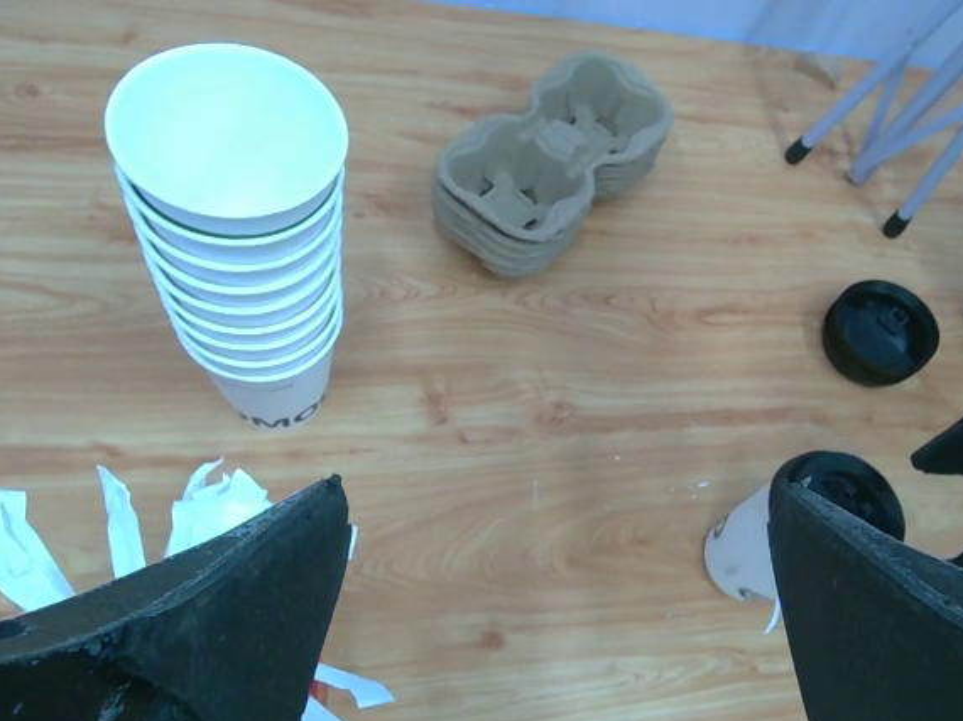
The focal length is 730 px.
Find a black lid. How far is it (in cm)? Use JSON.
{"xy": [877, 328], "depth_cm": 63.0}
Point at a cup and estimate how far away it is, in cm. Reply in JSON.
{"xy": [227, 125], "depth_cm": 32.2}
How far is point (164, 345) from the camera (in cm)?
49.7
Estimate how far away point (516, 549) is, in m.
0.503
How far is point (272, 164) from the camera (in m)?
0.332
